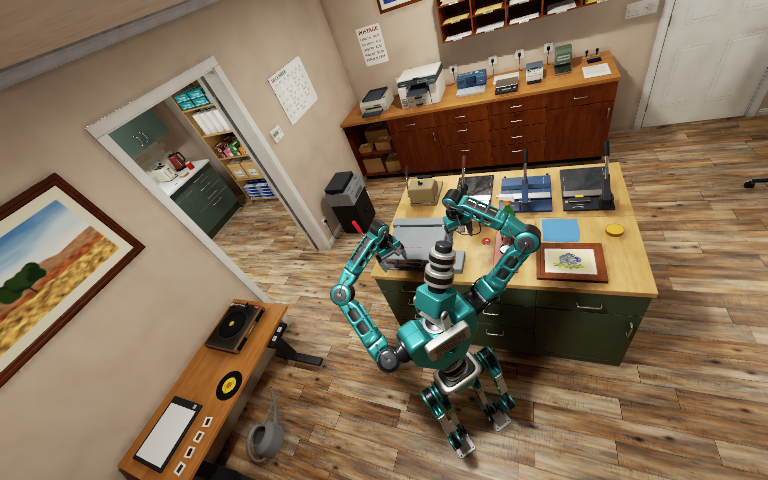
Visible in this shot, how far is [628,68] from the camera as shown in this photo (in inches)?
121.94

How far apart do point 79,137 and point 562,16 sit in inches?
153.59

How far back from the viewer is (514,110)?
10.226 ft

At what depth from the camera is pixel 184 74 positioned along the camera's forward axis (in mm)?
2104

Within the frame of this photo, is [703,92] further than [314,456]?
Yes

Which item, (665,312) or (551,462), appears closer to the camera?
(551,462)

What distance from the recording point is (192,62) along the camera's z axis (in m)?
2.168

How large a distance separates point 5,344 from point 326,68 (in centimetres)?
346.4

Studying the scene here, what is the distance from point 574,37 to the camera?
3.044 m

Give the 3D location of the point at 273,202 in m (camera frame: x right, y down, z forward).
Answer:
(-1.749, -0.593, 4.899)

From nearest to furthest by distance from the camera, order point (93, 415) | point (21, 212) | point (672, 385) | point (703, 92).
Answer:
1. point (21, 212)
2. point (93, 415)
3. point (672, 385)
4. point (703, 92)

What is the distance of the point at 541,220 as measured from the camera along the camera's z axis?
6.001 ft

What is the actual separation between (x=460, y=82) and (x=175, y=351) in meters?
3.545

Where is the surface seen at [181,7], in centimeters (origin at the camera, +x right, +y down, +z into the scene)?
(-135.5, -155.6, 207.2)

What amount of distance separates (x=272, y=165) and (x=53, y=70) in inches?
58.07

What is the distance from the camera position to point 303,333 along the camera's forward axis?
2.930 metres

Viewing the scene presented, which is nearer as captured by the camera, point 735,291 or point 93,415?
point 93,415

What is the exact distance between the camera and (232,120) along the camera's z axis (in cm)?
266.2

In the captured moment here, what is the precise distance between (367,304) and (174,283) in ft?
5.080

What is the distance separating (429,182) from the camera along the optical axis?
7.096 ft

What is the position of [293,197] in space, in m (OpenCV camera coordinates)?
(-0.914, -0.429, 3.126)

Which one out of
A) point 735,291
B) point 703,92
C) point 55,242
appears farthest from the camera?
point 703,92

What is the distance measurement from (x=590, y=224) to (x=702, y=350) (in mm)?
1136
